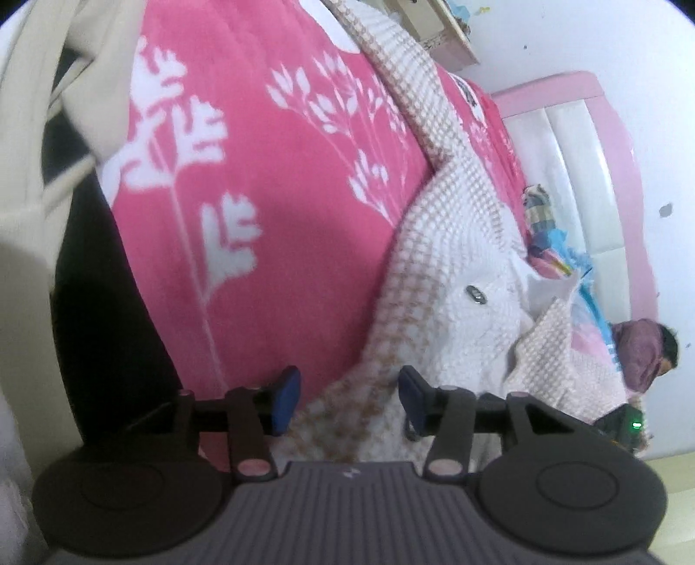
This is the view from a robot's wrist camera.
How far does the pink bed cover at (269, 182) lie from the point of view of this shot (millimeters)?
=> 166mm.
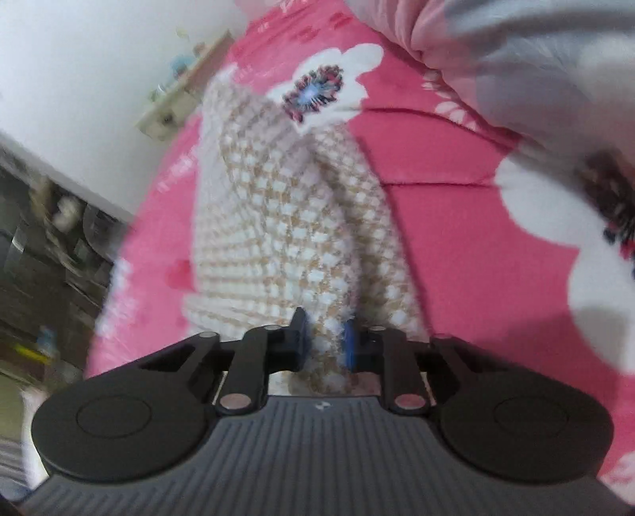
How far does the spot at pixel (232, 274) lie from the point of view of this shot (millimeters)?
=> 196mm.
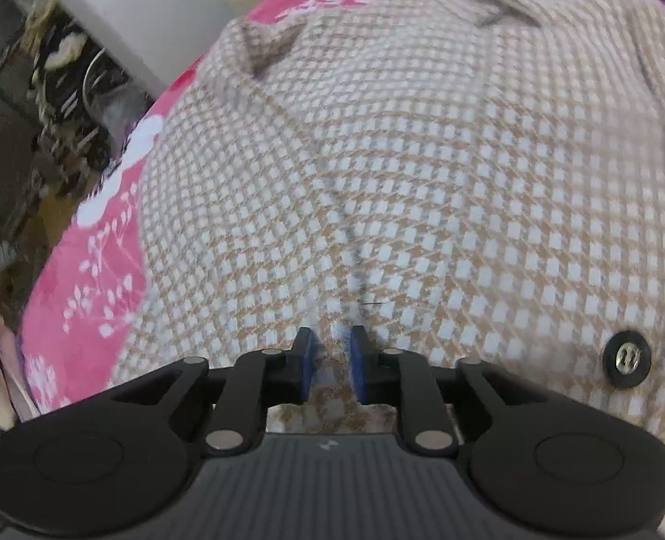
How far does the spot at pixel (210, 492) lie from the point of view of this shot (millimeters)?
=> 45mm.
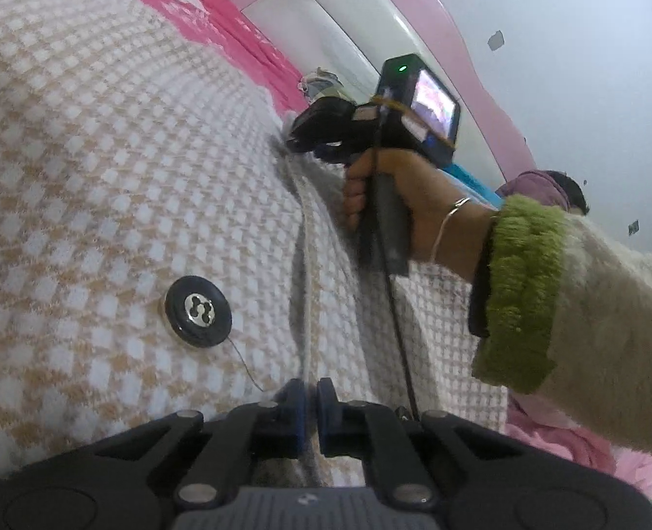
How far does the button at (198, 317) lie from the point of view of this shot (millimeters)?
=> 124mm.
